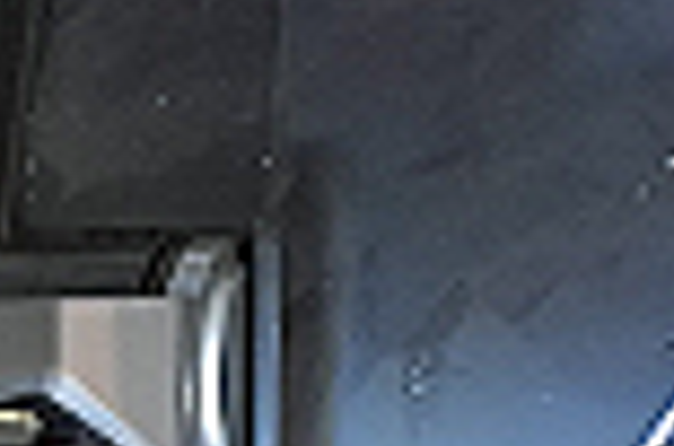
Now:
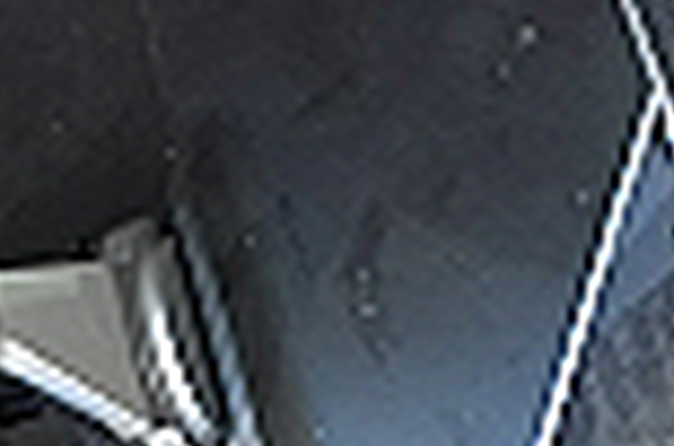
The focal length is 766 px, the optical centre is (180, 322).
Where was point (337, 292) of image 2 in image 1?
[394, 363]
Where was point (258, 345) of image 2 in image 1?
[301, 394]
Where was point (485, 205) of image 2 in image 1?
[574, 324]
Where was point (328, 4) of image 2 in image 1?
[478, 62]
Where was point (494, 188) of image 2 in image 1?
[589, 309]
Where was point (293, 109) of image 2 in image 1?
[408, 162]
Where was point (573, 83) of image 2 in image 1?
out of view
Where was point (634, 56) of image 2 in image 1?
out of view
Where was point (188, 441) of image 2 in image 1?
out of view
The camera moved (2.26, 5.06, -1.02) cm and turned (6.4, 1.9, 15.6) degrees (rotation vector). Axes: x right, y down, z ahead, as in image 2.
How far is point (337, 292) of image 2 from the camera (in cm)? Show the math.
Same point in image 1: (394, 363)
Lens distortion: small
Without the rotation = (394, 363) rotated by (-6.4, -1.9, -15.6) degrees = (383, 392)
Disparity in y = 392 - 292 = 100 px
Pixels from centre = 392 - 322 = 70 px
Depth = (focal length · move down - pixels from centre · move ahead) / disparity = (766 · 5.06 - 70 · (-1.02)) / 100 = (3875.96 - (-71.4)) / 100 = 3947.36 / 100 = 39.5 cm
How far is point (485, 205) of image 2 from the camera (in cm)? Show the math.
Same point in image 1: (574, 324)
Lens distortion: small
Without the rotation = (574, 324) rotated by (-6.4, -1.9, -15.6) degrees = (540, 307)
Disparity in y = 307 - 205 = 102 px
Pixels from centre = 307 - 322 = -15 px
Depth = (focal length · move down - pixels from centre · move ahead) / disparity = (766 · 5.06 - (-15) · (-1.02)) / 102 = (3875.96 - 15.3) / 102 = 3860.66 / 102 = 37.8 cm
